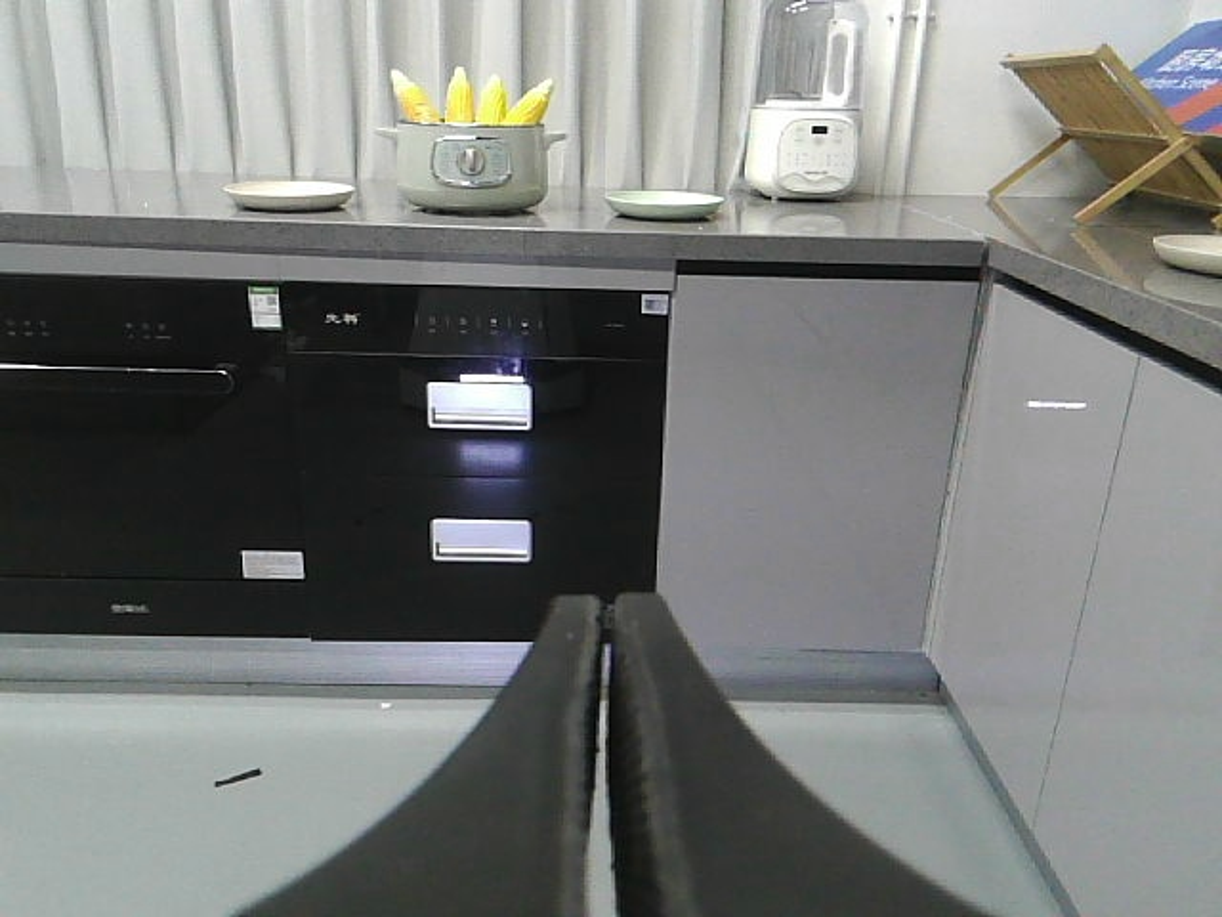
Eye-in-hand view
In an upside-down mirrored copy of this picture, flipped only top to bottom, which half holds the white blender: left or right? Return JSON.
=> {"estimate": "right"}
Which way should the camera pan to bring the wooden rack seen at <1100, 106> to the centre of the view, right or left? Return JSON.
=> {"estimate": "right"}
